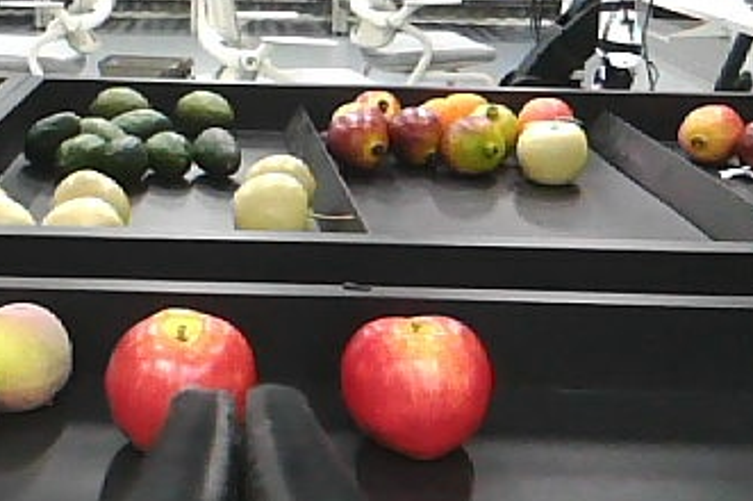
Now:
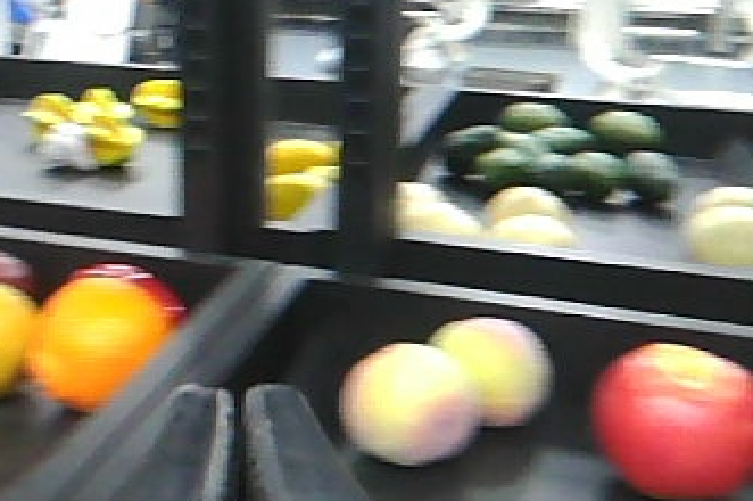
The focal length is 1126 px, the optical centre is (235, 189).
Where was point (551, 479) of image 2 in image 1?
[68, 453]
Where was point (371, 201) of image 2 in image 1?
out of view
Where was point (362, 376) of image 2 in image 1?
out of view
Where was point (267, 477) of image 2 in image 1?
on the gripper
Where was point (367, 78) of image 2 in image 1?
out of view
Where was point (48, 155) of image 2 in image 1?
out of view
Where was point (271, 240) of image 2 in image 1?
out of view
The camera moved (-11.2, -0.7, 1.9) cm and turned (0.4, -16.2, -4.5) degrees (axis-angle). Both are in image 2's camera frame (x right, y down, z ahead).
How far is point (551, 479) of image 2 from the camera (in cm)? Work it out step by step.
Match in image 1: (68, 453)
Lens distortion: small
With the camera's turn undone = (68, 453) rotated by (-0.4, 16.2, 4.5) degrees = (368, 459)
Shift in x = 368 - 551 = -183 px
Pixels from centre = 368 - 235 = 133 px
Depth = (focal length × move right - pixels from centre × move ahead) / shift = (1126 × (-11.2) - 133 × 1.9) / (-183) = (-12611.2 - 252.7) / (-183) = -12863.9 / (-183) = 70.3 cm
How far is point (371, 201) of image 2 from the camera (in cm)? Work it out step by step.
Match in image 1: out of view, so can't triangulate
Depth ≈ 86.3 cm
